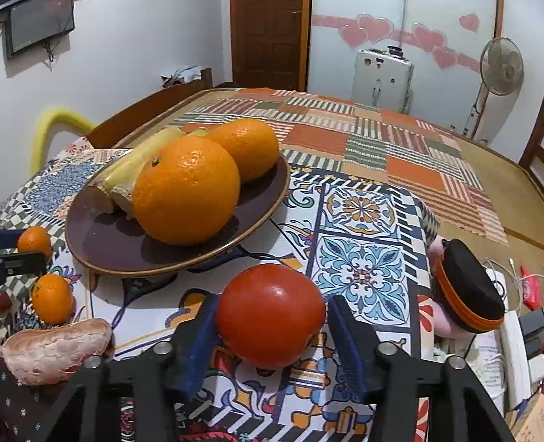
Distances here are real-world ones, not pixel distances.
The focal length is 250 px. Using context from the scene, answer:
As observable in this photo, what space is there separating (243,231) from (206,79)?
1.36 m

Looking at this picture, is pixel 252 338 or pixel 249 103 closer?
pixel 252 338

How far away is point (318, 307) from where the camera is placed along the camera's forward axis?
0.323 feet

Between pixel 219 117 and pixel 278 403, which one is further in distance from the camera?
pixel 219 117

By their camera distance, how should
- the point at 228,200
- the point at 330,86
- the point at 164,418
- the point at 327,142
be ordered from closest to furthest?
the point at 164,418
the point at 228,200
the point at 327,142
the point at 330,86

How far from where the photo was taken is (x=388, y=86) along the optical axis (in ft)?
4.24

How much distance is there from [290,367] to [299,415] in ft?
0.09

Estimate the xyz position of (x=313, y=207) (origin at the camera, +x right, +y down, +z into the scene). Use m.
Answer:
(0.034, -0.011, 0.200)

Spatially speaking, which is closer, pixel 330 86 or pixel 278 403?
pixel 278 403

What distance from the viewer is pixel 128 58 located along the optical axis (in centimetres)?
119.5

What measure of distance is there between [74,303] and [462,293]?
0.40 meters

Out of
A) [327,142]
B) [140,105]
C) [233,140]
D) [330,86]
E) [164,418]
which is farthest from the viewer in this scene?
[330,86]

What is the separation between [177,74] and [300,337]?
6.588 ft

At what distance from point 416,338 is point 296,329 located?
8.2cm

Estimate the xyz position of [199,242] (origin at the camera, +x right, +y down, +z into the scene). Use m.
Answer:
(-0.040, 0.012, 0.134)

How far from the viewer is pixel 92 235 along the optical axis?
0.15m

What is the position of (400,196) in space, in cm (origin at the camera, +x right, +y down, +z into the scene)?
(12.2, -2.5, 21.2)

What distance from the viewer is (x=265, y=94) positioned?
1.11 meters

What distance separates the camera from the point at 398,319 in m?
0.12

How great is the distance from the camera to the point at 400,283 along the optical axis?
0.14 m

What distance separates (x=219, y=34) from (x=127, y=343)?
2958mm

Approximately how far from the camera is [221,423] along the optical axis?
0.09 m

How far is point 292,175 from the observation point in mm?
233
